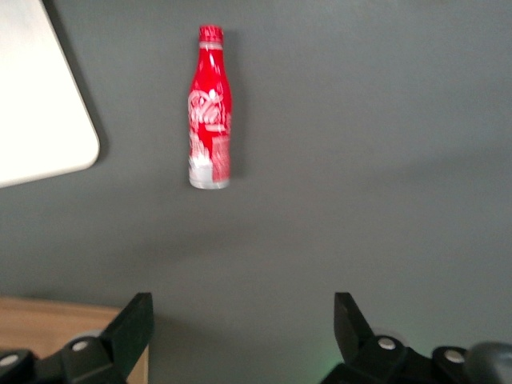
In reality, the bottle near 210,92 is 2.0 inches wide.
At full length, the bottle near 210,92 measures close to 7.3 inches.
The bottle near 210,92 lies at roughly 13.6 inches from the camera.
